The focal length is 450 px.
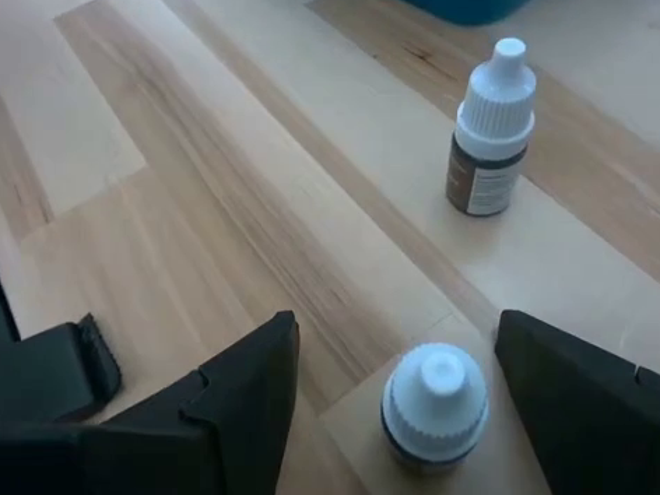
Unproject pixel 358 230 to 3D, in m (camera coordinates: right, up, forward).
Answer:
(0.008, 0.005, 0.131)

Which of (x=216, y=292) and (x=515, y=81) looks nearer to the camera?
(x=515, y=81)

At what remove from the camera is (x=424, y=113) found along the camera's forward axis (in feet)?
0.49

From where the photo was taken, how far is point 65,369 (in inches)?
4.50

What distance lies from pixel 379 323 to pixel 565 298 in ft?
0.16

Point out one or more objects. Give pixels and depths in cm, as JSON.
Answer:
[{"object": "upright small bottle", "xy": [434, 402], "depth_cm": 6.6}]

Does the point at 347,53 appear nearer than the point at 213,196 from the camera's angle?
No

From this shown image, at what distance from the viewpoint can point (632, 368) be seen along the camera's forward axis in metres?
0.07

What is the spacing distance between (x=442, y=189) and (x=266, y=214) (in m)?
0.05

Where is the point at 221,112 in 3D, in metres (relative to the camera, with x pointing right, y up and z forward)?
(-0.038, 0.047, 0.162)

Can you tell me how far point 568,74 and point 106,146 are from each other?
0.525 feet

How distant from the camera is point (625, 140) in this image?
133 mm

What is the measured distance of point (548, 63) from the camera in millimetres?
154

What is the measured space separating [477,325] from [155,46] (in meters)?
0.16

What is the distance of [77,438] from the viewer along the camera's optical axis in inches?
1.45

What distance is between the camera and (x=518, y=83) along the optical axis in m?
0.09

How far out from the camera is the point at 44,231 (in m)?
0.15

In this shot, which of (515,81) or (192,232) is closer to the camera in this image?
(515,81)
